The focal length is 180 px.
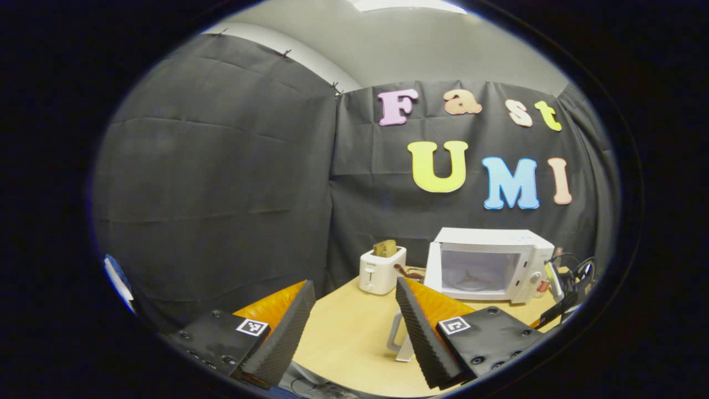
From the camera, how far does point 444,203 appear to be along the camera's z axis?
0.88m

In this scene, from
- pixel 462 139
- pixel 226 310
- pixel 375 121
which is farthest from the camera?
pixel 375 121

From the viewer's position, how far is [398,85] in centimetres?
107.4

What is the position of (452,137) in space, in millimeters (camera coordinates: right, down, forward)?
(589, -445, 879)

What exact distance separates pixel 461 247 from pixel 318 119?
113.3 cm

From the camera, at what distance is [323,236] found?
1.04 m

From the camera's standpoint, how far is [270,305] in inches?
3.49

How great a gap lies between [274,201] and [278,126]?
44.8 cm

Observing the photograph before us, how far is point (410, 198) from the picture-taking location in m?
0.95

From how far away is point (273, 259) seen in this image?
74.0 centimetres

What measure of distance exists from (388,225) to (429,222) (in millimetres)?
238

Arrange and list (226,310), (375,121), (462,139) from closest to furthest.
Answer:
(226,310) < (462,139) < (375,121)

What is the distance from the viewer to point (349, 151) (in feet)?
3.66

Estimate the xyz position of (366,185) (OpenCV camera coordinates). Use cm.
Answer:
(7.6, -12.0, 105.1)

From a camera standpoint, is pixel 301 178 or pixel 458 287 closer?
pixel 458 287

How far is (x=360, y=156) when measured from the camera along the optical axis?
1089mm

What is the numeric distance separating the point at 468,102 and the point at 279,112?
1.20 metres

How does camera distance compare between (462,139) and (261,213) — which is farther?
(462,139)

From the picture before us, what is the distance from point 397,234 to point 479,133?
2.845 ft

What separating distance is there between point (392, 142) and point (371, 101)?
474 mm

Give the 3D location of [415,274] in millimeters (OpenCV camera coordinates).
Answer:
(231, 305, 586)

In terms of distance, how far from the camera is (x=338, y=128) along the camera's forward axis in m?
1.17

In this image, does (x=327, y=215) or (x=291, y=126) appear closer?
(x=291, y=126)
